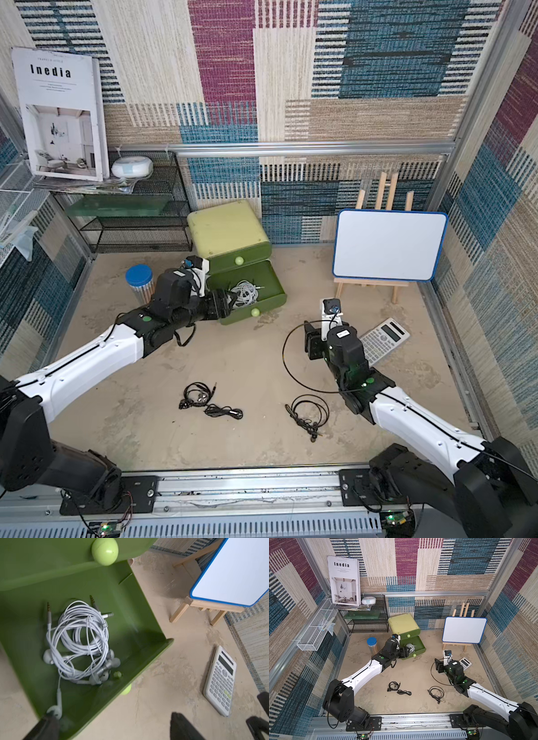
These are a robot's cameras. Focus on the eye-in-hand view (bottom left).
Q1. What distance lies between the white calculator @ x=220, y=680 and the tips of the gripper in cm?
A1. 43.3

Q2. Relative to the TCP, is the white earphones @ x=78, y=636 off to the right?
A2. No.

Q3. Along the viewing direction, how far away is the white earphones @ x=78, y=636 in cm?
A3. 21.9

